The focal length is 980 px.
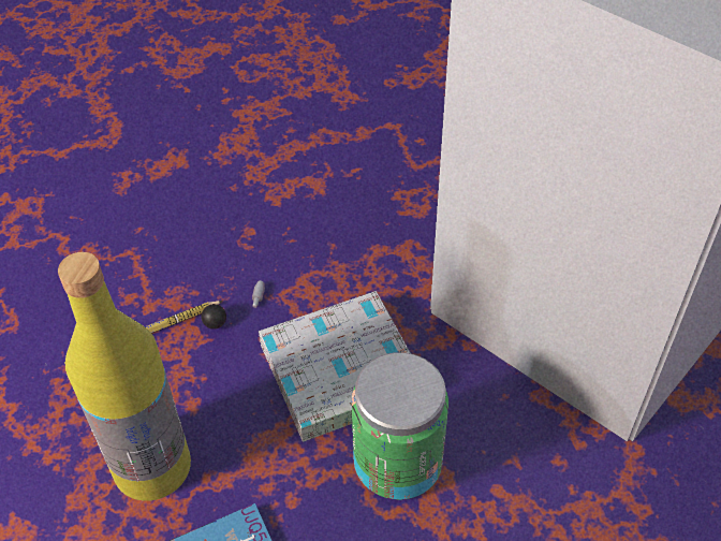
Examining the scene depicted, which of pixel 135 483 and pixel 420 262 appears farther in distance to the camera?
pixel 420 262

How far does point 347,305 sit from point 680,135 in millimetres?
436

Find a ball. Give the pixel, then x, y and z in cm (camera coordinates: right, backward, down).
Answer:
[214, 316], at (-15.4, -102.8, 4.8)

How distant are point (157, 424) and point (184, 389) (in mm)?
161

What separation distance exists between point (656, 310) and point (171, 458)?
0.44 m

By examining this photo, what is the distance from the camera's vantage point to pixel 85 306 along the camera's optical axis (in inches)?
28.53

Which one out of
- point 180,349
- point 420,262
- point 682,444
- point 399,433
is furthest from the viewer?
point 420,262

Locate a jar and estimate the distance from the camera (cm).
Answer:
(399, 425), 82.2 cm

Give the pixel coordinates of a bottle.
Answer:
(122, 388)

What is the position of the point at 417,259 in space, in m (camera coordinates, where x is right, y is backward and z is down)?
(0.064, -1.104, -0.013)

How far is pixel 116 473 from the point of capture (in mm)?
893

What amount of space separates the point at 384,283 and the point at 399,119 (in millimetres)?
266

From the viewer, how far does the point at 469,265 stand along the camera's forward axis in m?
0.95

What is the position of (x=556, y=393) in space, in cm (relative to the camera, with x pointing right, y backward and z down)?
(19.5, -98.9, 12.2)

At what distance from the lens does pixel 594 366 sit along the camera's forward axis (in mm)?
917

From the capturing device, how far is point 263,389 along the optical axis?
999 millimetres

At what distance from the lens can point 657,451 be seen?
0.95 m

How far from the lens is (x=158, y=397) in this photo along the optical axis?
820 millimetres

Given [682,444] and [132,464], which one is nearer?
[132,464]

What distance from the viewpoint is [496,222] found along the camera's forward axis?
0.88 metres

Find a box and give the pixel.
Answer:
(327, 360)
